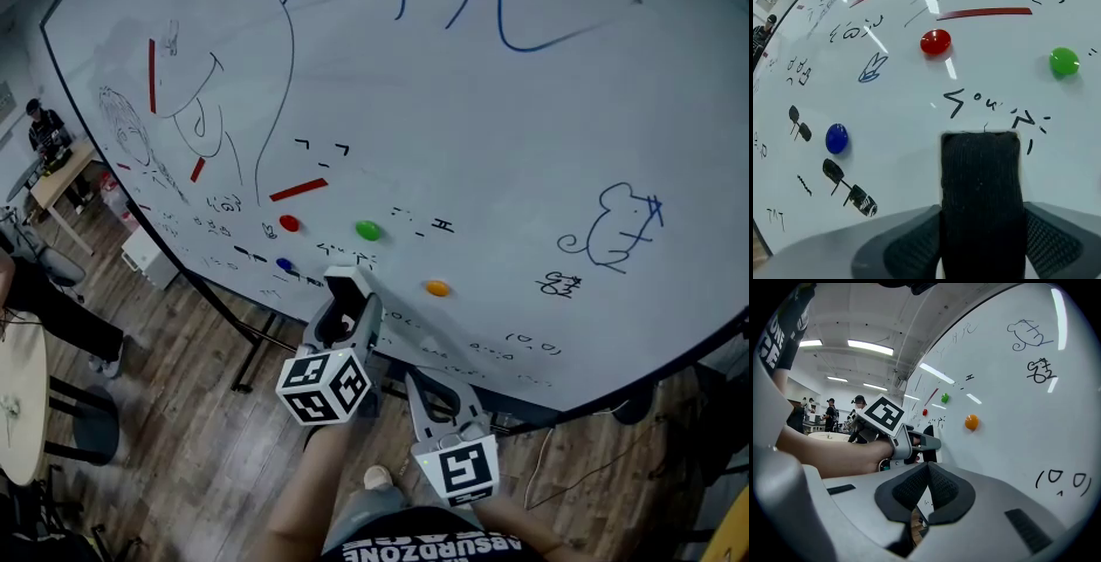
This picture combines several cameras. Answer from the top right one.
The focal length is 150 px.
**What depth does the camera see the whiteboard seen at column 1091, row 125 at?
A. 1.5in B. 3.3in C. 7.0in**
B

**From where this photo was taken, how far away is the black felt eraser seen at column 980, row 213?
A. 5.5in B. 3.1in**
B

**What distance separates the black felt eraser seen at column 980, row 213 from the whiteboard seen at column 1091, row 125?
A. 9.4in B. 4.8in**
B

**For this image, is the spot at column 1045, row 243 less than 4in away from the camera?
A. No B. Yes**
B

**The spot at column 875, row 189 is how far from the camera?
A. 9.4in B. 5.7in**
B

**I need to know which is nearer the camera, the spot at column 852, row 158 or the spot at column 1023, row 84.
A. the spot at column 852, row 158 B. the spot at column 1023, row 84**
B

